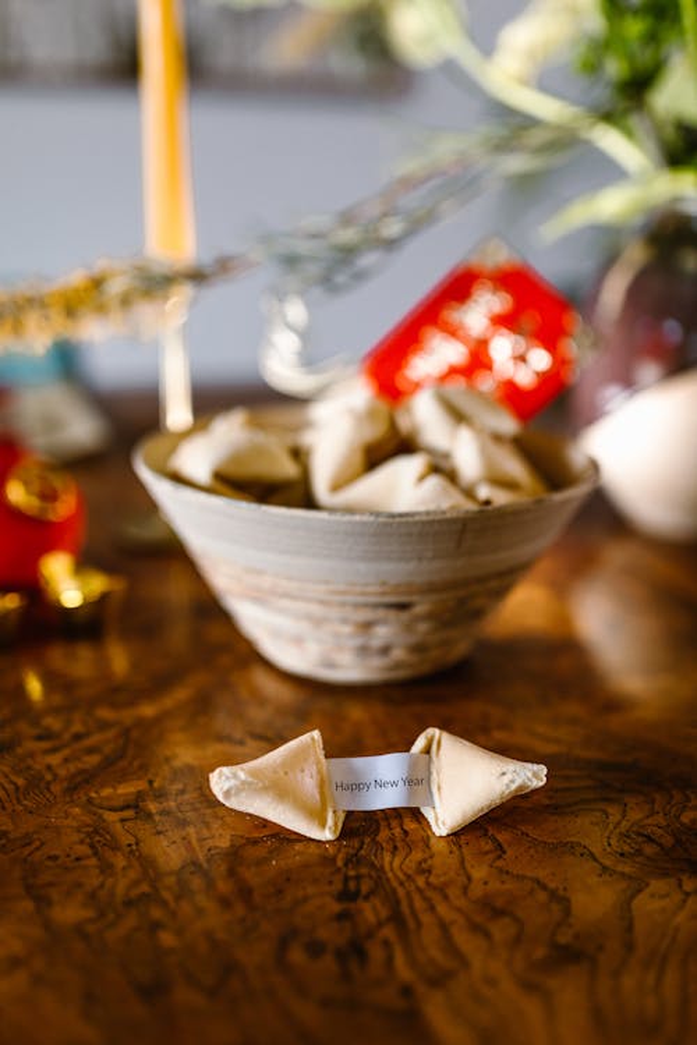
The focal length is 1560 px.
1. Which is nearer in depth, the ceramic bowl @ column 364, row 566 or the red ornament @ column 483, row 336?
the ceramic bowl
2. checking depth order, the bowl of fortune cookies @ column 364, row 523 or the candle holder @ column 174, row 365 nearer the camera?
the bowl of fortune cookies
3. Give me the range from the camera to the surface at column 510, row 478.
57.9 centimeters
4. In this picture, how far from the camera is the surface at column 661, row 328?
76.9 centimeters
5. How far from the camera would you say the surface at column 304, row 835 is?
50.1 centimeters
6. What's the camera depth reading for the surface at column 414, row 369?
80.1 centimeters
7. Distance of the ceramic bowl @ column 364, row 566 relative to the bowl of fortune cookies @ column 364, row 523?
2.0 centimeters
